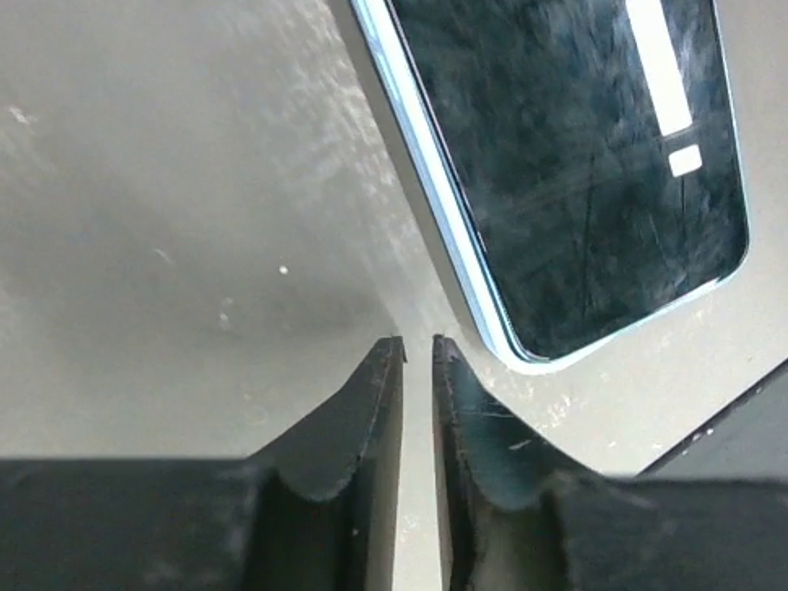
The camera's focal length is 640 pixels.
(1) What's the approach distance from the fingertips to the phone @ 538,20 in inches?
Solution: 2.1
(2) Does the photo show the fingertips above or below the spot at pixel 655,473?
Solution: above
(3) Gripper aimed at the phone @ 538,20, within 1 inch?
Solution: no
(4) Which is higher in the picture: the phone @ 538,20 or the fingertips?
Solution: the phone @ 538,20
